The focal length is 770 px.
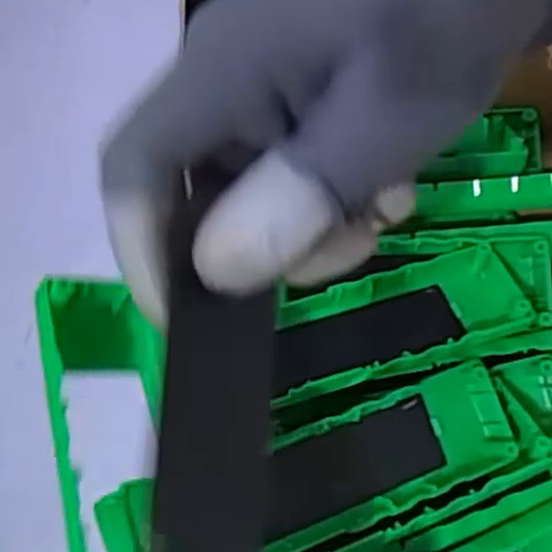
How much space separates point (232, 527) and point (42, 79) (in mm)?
250

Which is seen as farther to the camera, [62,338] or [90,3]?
[90,3]

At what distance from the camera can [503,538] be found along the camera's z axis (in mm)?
312

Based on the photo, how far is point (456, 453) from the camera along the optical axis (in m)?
0.325

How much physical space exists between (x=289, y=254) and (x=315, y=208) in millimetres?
12

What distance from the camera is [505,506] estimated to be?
12.77 inches

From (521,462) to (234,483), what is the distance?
115 millimetres

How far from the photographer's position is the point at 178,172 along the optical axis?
170 millimetres

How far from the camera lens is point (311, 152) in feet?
0.567

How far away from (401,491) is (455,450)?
32 millimetres

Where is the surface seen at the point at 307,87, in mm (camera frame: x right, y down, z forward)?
(7, -44, 176)

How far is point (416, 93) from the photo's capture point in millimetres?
171

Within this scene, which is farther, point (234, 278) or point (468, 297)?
point (468, 297)

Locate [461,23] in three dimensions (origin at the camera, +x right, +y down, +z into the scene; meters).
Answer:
(0.045, -0.061, 0.184)

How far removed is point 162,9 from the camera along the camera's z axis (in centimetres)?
43.4

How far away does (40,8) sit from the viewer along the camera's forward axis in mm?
410

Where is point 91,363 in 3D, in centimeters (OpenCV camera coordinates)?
(-5.5, 2.6, 22.7)

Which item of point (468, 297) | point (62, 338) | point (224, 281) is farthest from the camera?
point (468, 297)

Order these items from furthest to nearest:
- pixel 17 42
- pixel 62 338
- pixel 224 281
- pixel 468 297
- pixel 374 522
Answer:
pixel 17 42, pixel 468 297, pixel 374 522, pixel 62 338, pixel 224 281

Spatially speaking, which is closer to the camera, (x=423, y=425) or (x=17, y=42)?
(x=423, y=425)

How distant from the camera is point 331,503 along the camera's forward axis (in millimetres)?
320

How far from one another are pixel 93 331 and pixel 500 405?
181 millimetres

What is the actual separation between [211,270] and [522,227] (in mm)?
232
